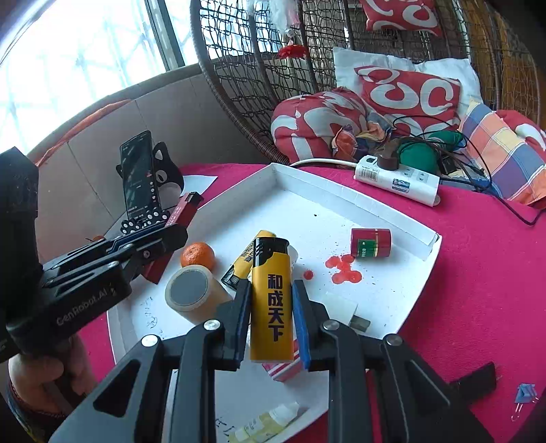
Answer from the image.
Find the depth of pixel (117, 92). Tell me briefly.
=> About 33.4 cm.
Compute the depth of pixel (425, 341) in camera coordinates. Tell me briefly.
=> Maybe 12.5 cm.
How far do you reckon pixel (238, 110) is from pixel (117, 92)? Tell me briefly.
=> Estimated: 33.2 cm.
